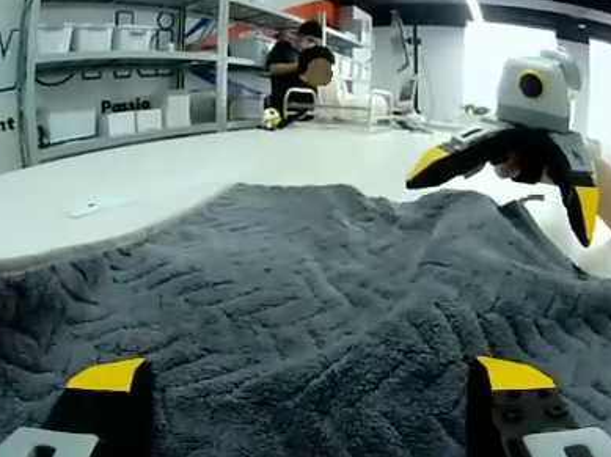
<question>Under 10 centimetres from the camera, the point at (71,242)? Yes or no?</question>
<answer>No</answer>
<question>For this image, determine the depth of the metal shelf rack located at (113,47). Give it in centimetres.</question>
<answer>Roughly 180.0 centimetres</answer>
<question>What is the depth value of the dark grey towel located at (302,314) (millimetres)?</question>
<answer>Roughly 150 millimetres</answer>
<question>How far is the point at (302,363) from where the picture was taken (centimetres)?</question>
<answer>Roughly 11.6 centimetres</answer>
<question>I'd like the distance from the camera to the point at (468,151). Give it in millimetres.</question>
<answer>Roughly 262 millimetres</answer>
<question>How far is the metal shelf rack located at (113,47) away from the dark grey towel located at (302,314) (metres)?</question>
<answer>Roughly 2.499 metres</answer>
